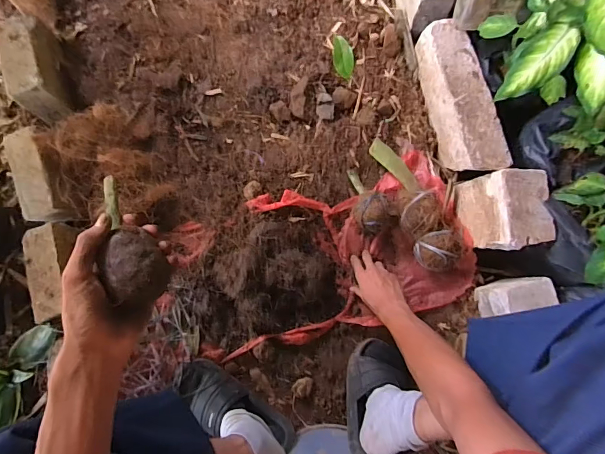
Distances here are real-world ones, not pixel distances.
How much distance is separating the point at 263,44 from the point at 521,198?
2.066ft

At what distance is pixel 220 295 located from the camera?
786 mm

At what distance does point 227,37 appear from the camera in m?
0.924

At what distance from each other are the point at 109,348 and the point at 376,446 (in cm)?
47.9

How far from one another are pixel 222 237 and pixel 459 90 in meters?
0.541

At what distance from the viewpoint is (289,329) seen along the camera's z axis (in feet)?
2.596

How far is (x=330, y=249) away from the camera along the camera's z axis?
2.806 ft

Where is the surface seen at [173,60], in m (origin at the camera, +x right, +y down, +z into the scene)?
(-0.300, -0.386, 0.898)

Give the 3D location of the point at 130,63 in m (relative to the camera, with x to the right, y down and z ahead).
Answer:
(-0.398, -0.377, 0.889)

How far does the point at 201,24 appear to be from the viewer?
926mm

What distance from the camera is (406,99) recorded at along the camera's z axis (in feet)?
2.865

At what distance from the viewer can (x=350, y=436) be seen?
0.694 meters

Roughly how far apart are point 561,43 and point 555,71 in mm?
35

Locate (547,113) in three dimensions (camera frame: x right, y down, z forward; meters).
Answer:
(0.443, -0.207, 0.757)

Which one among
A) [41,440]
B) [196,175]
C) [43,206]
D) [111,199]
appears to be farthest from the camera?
[196,175]

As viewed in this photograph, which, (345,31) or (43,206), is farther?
(345,31)

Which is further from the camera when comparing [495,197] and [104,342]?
[495,197]

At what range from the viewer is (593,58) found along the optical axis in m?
0.555

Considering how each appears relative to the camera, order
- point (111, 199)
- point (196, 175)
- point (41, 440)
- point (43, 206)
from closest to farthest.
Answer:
point (41, 440) → point (111, 199) → point (43, 206) → point (196, 175)

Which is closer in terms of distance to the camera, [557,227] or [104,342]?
[104,342]

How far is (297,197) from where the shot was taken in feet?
2.794

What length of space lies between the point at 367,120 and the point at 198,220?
424mm

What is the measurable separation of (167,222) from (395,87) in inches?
22.36
